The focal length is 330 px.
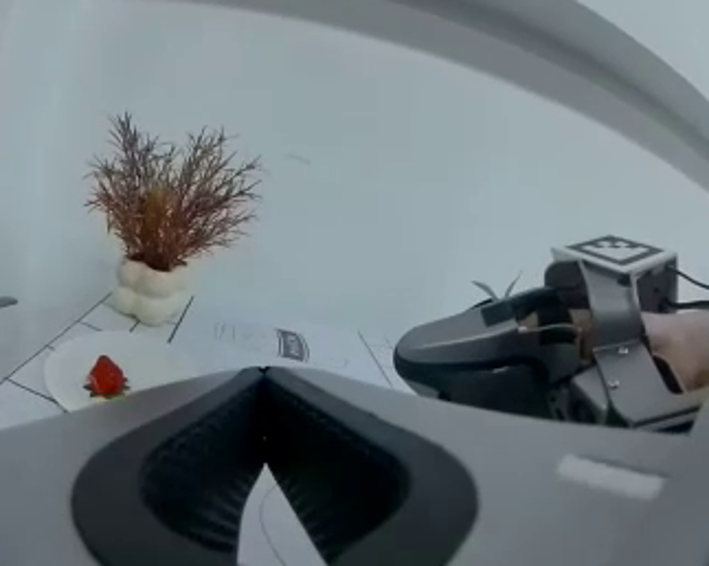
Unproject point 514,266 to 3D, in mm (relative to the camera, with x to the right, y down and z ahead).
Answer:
(378, -29, 783)

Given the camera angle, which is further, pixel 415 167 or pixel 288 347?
pixel 415 167

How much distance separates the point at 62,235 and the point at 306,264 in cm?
56.5

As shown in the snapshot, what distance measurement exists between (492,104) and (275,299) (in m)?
0.64

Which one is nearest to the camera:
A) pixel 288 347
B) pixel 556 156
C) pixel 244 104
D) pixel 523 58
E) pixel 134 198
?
pixel 134 198

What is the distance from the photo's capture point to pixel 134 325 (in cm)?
36.9

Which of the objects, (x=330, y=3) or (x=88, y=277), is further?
(x=88, y=277)

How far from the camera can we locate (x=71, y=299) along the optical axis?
0.60 metres

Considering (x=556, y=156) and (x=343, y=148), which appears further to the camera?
(x=556, y=156)

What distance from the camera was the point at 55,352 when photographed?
253mm

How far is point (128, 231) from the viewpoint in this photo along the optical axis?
338 millimetres

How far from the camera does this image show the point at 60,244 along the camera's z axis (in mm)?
559

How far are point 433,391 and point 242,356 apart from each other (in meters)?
0.27

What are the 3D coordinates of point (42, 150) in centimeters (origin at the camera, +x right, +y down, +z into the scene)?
(-67.8, -27.0, 48.0)

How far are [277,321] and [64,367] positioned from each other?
13.21 inches

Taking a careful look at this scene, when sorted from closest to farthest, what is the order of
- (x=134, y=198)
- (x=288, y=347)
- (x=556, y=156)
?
(x=134, y=198) → (x=288, y=347) → (x=556, y=156)

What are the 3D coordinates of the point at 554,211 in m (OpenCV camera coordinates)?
(0.488, -0.152, 0.767)

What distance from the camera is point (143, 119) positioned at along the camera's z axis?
52.2 cm

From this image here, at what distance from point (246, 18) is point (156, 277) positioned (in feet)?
1.81

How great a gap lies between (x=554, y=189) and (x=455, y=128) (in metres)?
0.30

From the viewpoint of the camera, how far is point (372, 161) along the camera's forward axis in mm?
644

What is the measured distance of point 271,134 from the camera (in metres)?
0.59

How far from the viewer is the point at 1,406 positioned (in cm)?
17.1
